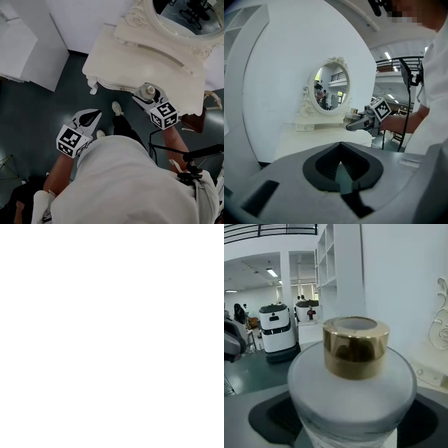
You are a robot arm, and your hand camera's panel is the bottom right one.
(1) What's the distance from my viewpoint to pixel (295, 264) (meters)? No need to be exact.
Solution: 3.84m.
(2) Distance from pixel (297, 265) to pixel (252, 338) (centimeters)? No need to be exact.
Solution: 307cm.
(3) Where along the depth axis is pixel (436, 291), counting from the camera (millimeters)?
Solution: 396mm.
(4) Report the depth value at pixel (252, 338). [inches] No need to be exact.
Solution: 132in.
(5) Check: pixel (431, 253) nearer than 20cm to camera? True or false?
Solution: False.
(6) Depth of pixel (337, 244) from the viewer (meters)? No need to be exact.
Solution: 0.86m.
